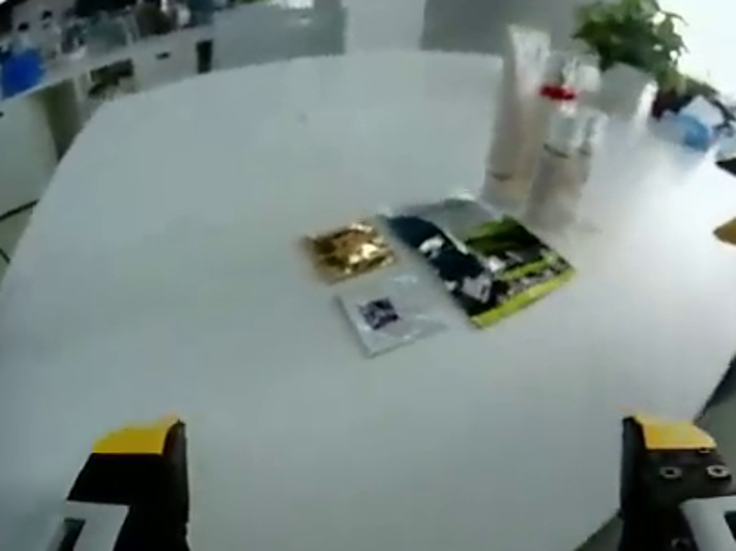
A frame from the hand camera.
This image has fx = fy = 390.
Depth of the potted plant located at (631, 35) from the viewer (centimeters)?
73.6

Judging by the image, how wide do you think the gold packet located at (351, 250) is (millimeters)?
64

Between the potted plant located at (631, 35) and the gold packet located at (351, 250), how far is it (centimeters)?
96.2

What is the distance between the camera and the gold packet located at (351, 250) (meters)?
0.326

